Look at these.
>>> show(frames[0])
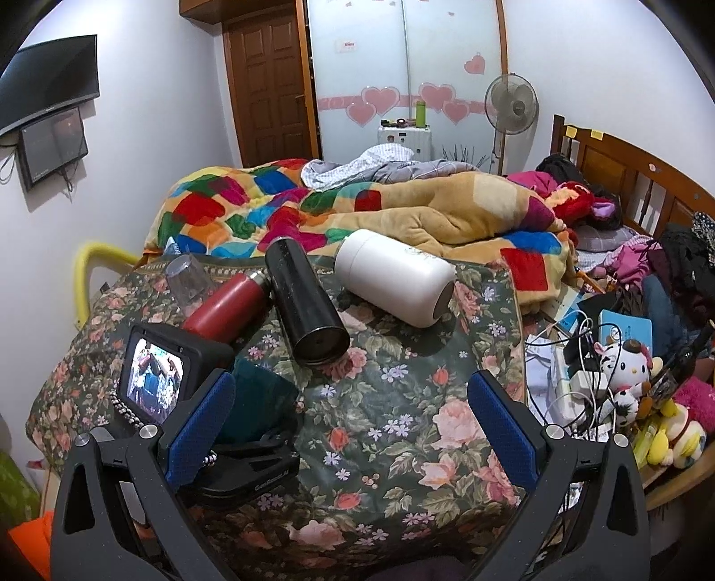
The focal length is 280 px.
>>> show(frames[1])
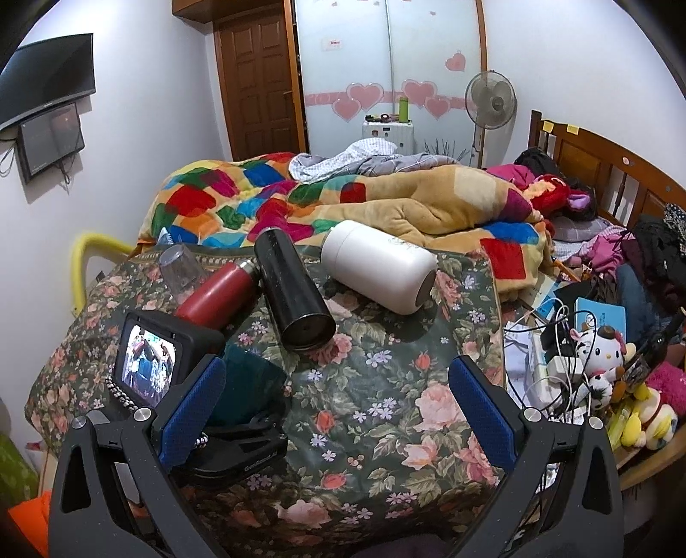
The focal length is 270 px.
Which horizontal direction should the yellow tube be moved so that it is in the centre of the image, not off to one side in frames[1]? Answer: Right
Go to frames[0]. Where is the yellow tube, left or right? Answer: Left
